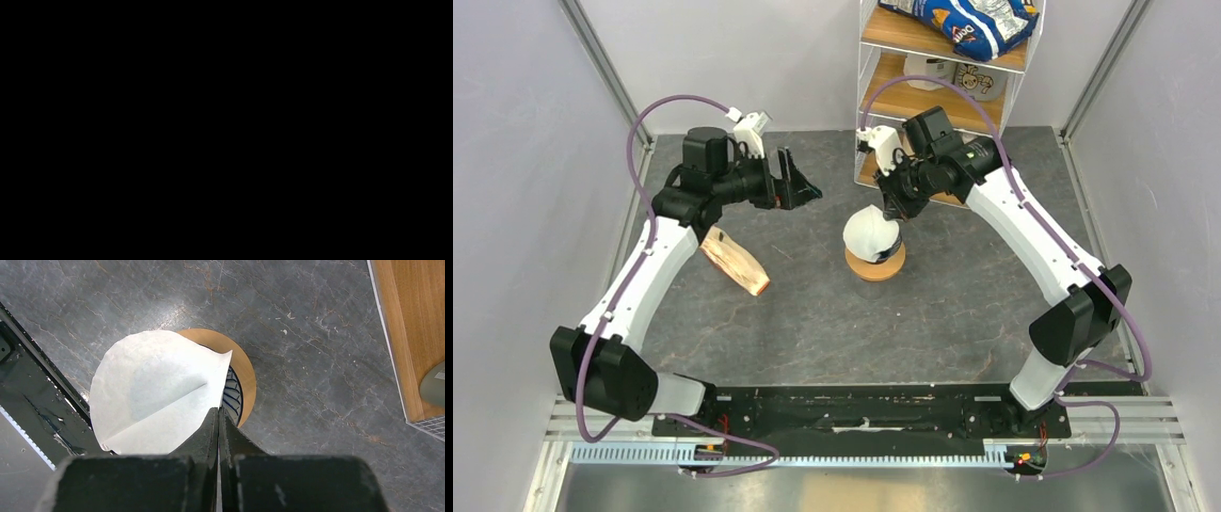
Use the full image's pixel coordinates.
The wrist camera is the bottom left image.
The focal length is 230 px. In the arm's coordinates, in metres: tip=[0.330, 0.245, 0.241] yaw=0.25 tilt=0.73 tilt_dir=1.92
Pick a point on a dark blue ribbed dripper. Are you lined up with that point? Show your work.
Dark blue ribbed dripper: at (232, 394)
Where the gripper would land if lowered straight down: (222, 401)
Gap right in the picture ≈ 0.009 m
Gap up in the picture ≈ 0.006 m
Picture right, in the arm's axes = (cos(yaw), sin(yaw)) = (cos(0.25), sin(0.25)) = (0.969, 0.247)
Picture up, in the arm's axes = (-sin(yaw), cos(yaw)) = (-0.247, 0.969)
Move = gap right * picture right + gap up * picture up = 0.009 * (0.969, 0.247) + 0.006 * (-0.247, 0.969) = (0.007, 0.008) m
New position = tip + move = (0.330, 0.245) + (0.007, 0.008) = (0.337, 0.253) m
Length of the move = sqrt(0.007^2 + 0.008^2) = 0.011 m
Lined up (within 0.02 m)? 0.011 < 0.02, so yes
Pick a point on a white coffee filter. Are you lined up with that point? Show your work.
White coffee filter: at (152, 386)
Where the gripper would land if lowered straight down: (222, 401)
Gap right in the picture ≈ -0.045 m
Gap up in the picture ≈ 0.017 m
Picture right, in the arm's axes = (cos(yaw), sin(yaw)) = (cos(0.25), sin(0.25)) = (0.969, 0.247)
Picture up, in the arm's axes = (-sin(yaw), cos(yaw)) = (-0.247, 0.969)
Move = gap right * picture right + gap up * picture up = -0.045 * (0.969, 0.247) + 0.017 * (-0.247, 0.969) = (-0.048, 0.005) m
New position = tip + move = (0.330, 0.245) + (-0.048, 0.005) = (0.282, 0.250) m
Length of the move = sqrt((-0.048)^2 + 0.005^2) = 0.048 m
Lined up (within 0.02 m)? 0.048 >= 0.02, so no
